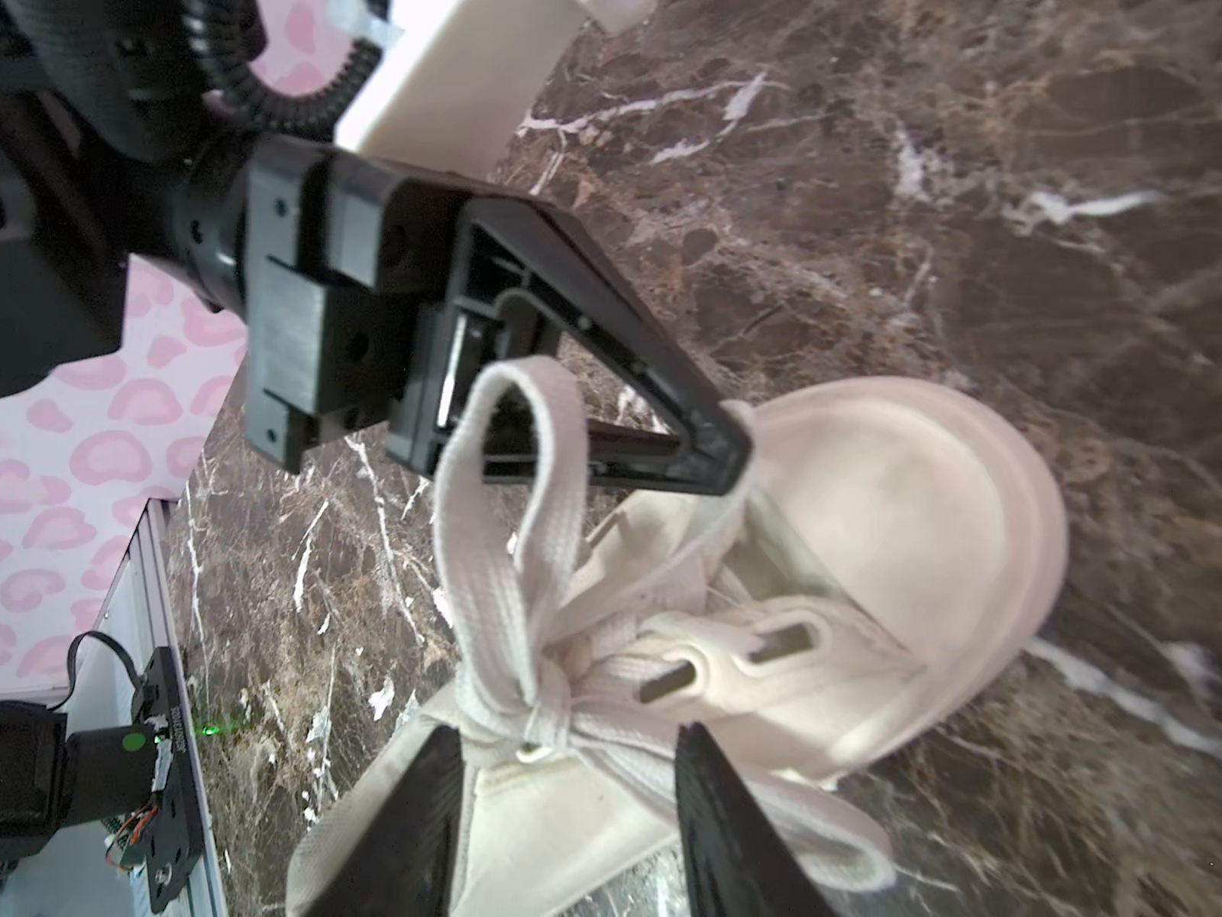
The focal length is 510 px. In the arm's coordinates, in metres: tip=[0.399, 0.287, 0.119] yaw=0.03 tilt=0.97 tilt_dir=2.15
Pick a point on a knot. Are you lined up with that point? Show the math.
Knot: pixel (550, 698)
Going straight down, the gripper lands at: (657, 726)
Error right in the image ≈ -0.021 m
Error up in the image ≈ 0.006 m
Image right, in the arm's axes = (cos(yaw), sin(yaw)) = (cos(0.03), sin(0.03)) = (1.000, 0.030)
Image up, in the arm's axes = (-sin(yaw), cos(yaw)) = (-0.030, 1.000)
Move = error right * image right + error up * image up = -0.021 * (1.000, 0.030) + 0.006 * (-0.030, 1.000) = (-0.021, 0.005) m
New position = tip + move = (0.399, 0.287) + (-0.021, 0.005) = (0.378, 0.292) m
Distance to move = sqrt((-0.021)^2 + 0.005^2) = 0.022 m
Lined up (within 0.02 m)? 0.022 >= 0.02, so no
